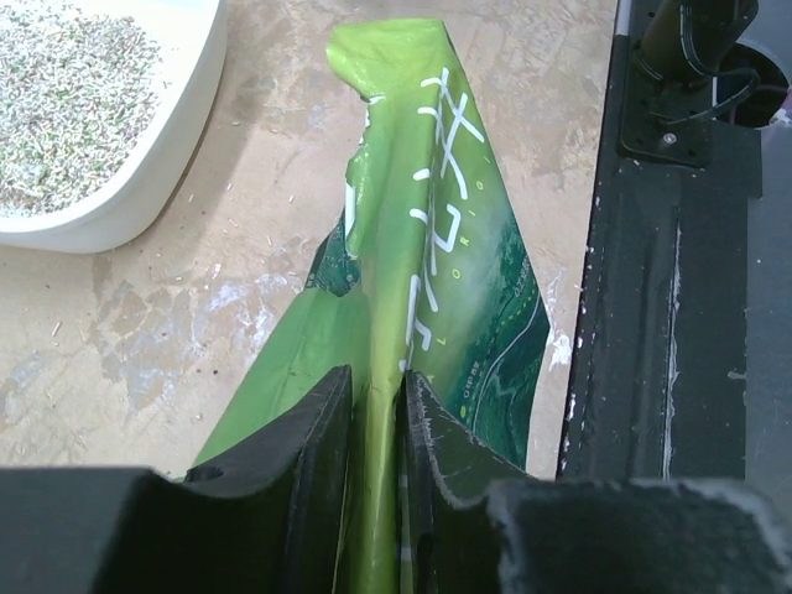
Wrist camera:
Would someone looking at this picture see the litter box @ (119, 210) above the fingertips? Yes.
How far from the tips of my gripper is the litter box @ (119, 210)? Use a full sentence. The Euclidean distance from the gripper fingertips to the litter box @ (119, 210) is 22.8 centimeters.
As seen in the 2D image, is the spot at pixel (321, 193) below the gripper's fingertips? No.
